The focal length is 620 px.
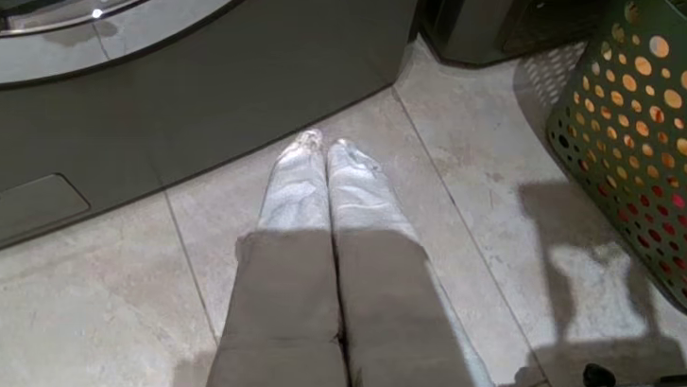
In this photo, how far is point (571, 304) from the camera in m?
0.768

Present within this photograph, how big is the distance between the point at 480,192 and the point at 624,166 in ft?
0.562

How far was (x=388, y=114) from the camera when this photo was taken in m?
0.849

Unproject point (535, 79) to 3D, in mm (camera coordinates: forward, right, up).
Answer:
(886, 261, 158)

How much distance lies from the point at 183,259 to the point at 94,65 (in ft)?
1.108

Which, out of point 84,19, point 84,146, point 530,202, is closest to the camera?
point 84,19

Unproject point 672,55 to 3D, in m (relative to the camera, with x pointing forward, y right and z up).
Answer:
(0.565, 0.281, 0.119)

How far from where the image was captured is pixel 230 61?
588mm

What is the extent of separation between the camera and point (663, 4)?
54.2 centimetres

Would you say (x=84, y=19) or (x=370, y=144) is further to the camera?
(x=370, y=144)

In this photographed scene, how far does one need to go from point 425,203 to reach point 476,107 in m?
0.161

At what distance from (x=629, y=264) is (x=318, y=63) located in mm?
454

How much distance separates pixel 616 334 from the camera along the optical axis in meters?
0.758

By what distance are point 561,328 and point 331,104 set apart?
0.389m

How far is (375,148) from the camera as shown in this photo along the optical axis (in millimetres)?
833

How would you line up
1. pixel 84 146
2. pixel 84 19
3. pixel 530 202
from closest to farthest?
pixel 84 19
pixel 84 146
pixel 530 202

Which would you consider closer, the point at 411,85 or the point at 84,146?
the point at 84,146

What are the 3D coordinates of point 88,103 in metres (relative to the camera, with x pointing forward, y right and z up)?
(0.529, -0.231, 0.081)

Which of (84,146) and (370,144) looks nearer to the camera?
(84,146)

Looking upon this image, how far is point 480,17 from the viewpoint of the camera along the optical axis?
77.0 cm

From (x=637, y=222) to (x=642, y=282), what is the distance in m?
0.088

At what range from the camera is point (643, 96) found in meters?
0.624

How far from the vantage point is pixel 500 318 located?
2.479 feet
